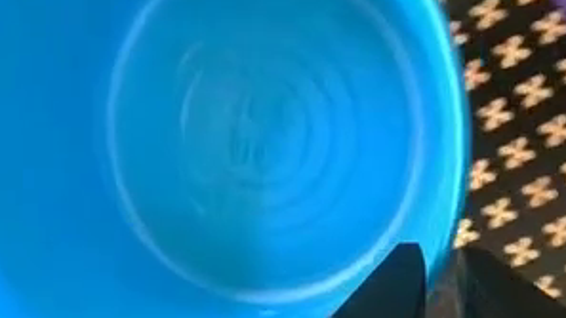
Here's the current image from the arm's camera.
### What distance separates pixel (128,187) from the camera?
approx. 0.18 m

### What's the camera depth reading for the blue mini bowl at (191,109)?
approx. 0.17 m

### How far away from the viewer does pixel (517,124) sit?
approx. 0.15 m

